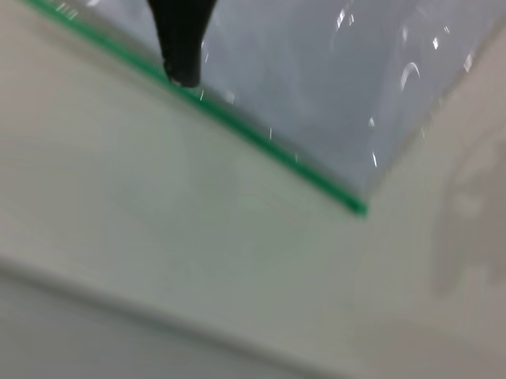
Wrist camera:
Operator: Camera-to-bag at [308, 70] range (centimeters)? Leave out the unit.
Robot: 38.6
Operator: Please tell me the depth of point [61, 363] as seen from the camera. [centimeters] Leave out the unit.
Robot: 38.0
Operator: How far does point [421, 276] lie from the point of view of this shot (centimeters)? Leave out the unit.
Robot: 48.9
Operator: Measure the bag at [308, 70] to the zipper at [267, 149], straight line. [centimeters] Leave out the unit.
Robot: 7.2
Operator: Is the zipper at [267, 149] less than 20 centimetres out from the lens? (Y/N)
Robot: N
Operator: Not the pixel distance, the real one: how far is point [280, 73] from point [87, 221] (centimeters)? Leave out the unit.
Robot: 19.7
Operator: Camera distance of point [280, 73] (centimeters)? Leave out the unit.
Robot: 38.3
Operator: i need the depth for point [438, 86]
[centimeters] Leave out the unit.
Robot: 41.3
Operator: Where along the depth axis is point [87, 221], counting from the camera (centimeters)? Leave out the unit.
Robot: 39.7
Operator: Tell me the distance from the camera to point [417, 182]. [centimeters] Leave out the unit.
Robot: 44.4
